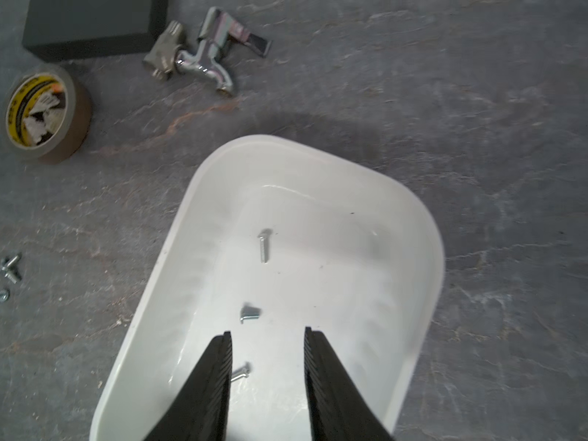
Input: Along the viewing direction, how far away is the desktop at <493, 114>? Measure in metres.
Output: around 0.221 metres
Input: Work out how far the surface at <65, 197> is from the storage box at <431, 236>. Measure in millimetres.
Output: around 339 millimetres
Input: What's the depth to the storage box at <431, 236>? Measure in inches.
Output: around 5.8 inches
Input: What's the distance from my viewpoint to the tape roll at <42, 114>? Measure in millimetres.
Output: around 245 millimetres
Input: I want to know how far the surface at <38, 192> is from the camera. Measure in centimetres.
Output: around 24.5 centimetres
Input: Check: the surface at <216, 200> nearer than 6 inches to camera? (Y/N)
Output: N
